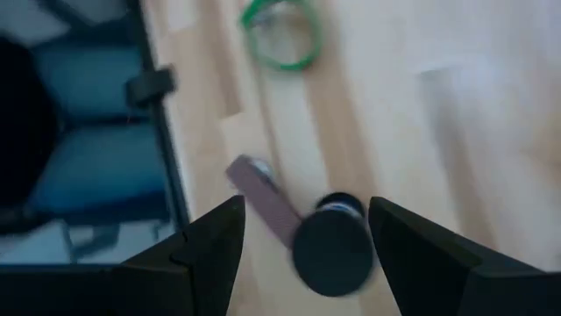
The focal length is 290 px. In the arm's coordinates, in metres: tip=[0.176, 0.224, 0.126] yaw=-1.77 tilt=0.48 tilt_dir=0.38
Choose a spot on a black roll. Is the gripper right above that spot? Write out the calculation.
Black roll: pixel (333, 250)
Going straight down, the gripper lands at: (338, 186)
Offset right in the image ≈ 0.005 m
Offset up in the image ≈ -0.026 m
Image right, in the arm's axes = (cos(yaw), sin(yaw)) = (cos(-1.77), sin(-1.77)) = (-0.198, -0.980)
Image up, in the arm's axes = (-sin(yaw), cos(yaw)) = (0.980, -0.198)
Move = offset right · image right + offset up · image up = 0.005 · (-0.198, -0.980) + (-0.026) · (0.980, -0.198) = (-0.026, 0.000) m
Goal = tip + move = (0.176, 0.224) + (-0.026, 0.000) = (0.150, 0.224) m
Length of the move = √((-0.026)² + 0.000²) = 0.026 m
Lined up (within 0.02 m)? 0.026 ≥ 0.02, so no
